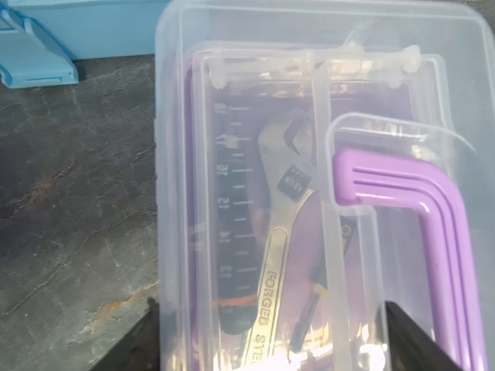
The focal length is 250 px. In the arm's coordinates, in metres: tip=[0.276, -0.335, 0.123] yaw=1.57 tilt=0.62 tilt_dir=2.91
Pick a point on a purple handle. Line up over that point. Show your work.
Purple handle: pixel (443, 219)
Where the gripper would land: (246, 262)
Error right in the image: about 0.065 m
Error up in the image: about 0.035 m
Image right, in the arm's axes = (cos(yaw), sin(yaw)) = (cos(1.57), sin(1.57)) = (0.001, 1.000)
Image up, in the arm's axes = (-sin(yaw), cos(yaw)) = (-1.000, 0.001)
Move = error right * image right + error up * image up = 0.065 * (0.001, 1.000) + 0.035 * (-1.000, 0.001) = (-0.035, 0.065) m
New position = tip + move = (0.276, -0.335) + (-0.035, 0.065) = (0.241, -0.270) m
Length of the move = sqrt((-0.035)^2 + 0.065^2) = 0.074 m
Lined up before moving (within 0.02 m)? 0.074 >= 0.02, so no
